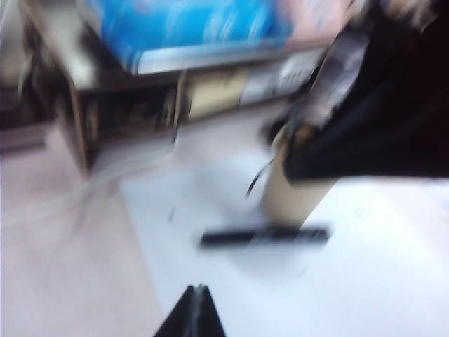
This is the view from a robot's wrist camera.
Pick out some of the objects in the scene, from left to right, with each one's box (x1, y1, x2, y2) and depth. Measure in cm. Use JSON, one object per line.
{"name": "white cable", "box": [1, 143, 175, 228], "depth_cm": 31.6}
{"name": "blue plastic package", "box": [83, 0, 291, 67], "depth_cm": 28.5}
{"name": "white paper sheet", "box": [121, 152, 449, 337], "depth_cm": 33.8}
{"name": "black marker", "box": [200, 228, 329, 248], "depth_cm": 33.7}

